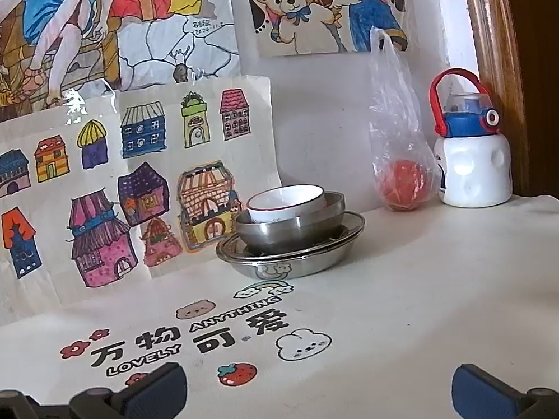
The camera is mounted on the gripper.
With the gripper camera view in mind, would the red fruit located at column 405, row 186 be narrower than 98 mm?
Yep
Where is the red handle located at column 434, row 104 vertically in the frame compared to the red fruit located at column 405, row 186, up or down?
Up
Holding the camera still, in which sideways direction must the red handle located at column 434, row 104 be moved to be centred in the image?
Left
